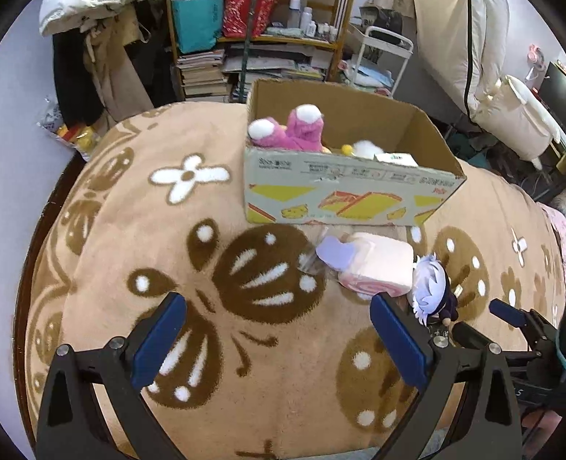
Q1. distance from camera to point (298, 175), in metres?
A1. About 0.183 metres

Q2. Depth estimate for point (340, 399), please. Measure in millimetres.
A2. About 184 millimetres

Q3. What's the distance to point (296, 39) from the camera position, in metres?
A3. About 0.644 metres

